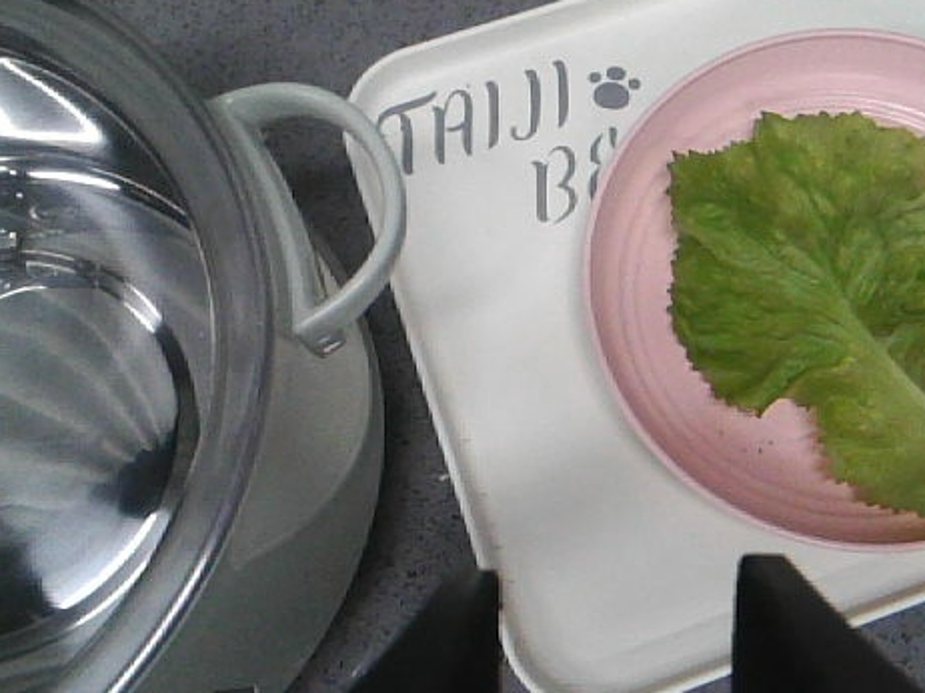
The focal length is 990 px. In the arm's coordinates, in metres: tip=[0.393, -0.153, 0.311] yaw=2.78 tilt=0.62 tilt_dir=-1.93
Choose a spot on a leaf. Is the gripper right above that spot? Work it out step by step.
Leaf: pixel (823, 289)
Where the gripper would land: (598, 626)
Gap right in the picture ≈ 0.079 m
Gap up in the picture ≈ 0.118 m
Picture right, in the arm's axes = (cos(yaw), sin(yaw)) = (cos(2.78), sin(2.78)) = (-0.935, 0.354)
Picture up, in the arm's axes = (-sin(yaw), cos(yaw)) = (-0.354, -0.935)
Move = gap right × picture right + gap up × picture up = 0.079 × (-0.935, 0.354) + 0.118 × (-0.354, -0.935) = (-0.116, -0.082) m
New position = tip + move = (0.393, -0.153) + (-0.116, -0.082) = (0.277, -0.235) m
Distance to move = √((-0.116)² + (-0.082)²) = 0.142 m
Lined up (within 0.02 m)? 0.142 ≥ 0.02, so no
